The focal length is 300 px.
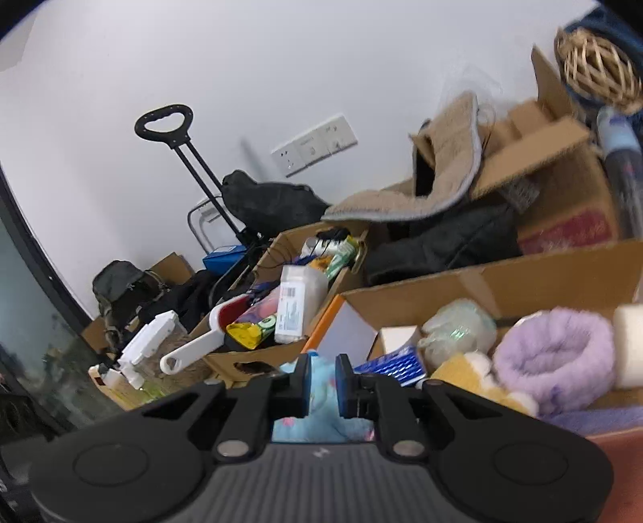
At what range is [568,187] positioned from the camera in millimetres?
264

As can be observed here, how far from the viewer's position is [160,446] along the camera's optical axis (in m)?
0.051

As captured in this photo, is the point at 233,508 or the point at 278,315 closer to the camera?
the point at 233,508

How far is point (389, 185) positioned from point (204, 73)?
671 millimetres

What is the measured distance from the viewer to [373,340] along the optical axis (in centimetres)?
32.8

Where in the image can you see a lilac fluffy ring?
[559, 354]

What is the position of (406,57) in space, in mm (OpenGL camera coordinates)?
(195, 545, -522)

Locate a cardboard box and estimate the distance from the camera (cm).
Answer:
[502, 282], 22.5 cm

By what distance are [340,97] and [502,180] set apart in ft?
1.843

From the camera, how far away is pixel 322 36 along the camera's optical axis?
0.542m

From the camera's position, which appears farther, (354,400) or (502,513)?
(354,400)

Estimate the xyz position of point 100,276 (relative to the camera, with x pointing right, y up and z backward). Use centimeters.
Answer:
(-117.4, 7.4, -126.1)

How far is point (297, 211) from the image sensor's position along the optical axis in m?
0.659

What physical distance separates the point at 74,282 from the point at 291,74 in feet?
5.195

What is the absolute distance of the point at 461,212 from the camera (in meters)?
0.279

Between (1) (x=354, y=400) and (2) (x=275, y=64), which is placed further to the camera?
(2) (x=275, y=64)

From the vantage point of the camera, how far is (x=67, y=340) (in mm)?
1378

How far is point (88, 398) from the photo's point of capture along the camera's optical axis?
1527 mm

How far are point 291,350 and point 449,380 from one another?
0.173 m
